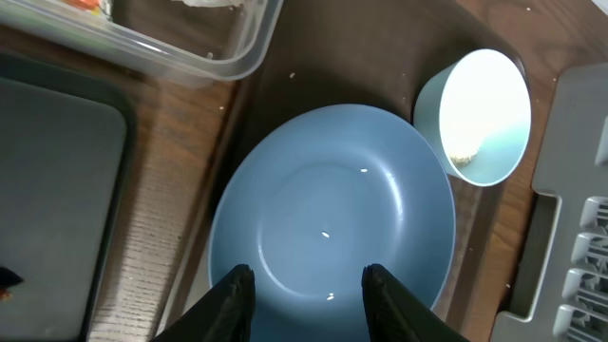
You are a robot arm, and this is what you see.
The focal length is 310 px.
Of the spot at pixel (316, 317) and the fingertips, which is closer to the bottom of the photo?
The spot at pixel (316, 317).
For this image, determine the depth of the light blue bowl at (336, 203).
268 millimetres.
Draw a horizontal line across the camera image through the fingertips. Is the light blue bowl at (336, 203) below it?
No.
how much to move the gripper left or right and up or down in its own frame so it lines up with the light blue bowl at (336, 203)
Right by 27 millimetres, then down by 71 millimetres.
